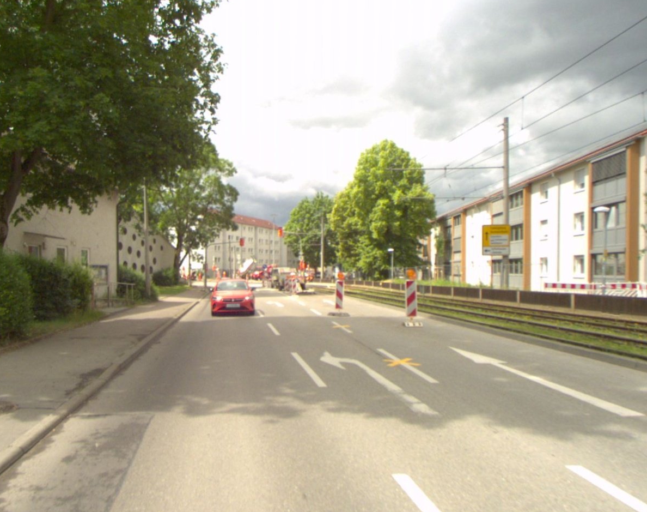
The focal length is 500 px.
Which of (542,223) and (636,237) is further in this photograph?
(542,223)

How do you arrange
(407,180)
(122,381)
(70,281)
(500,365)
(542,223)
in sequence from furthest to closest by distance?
1. (407,180)
2. (542,223)
3. (70,281)
4. (500,365)
5. (122,381)

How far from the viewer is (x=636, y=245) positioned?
2783cm

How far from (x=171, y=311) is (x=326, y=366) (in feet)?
43.5

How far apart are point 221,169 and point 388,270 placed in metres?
23.9

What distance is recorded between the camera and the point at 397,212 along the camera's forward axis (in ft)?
198

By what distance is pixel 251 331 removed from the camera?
14.6 metres

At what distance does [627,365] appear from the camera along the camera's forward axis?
31.7ft

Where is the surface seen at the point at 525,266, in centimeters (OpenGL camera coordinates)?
(1430, -92, -4027)

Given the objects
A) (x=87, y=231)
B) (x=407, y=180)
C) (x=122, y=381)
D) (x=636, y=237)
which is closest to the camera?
(x=122, y=381)

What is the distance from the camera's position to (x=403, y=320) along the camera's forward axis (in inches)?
685

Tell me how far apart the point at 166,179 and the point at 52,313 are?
5766mm

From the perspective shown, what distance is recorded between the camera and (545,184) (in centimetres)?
3884

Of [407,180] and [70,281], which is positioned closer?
[70,281]

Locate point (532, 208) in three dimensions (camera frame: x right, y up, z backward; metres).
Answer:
(14.66, 3.38, -40.27)

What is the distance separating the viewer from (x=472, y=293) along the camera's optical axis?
2996 cm

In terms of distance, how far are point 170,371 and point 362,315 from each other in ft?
38.4

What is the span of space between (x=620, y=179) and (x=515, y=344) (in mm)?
21639

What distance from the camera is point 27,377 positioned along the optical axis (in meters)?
7.06

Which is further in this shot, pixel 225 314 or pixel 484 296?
pixel 484 296

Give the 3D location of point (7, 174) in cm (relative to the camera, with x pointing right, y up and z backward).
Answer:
(-734, 190, -1041)

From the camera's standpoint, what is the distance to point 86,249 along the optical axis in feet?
71.7

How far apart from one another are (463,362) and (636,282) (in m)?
22.2
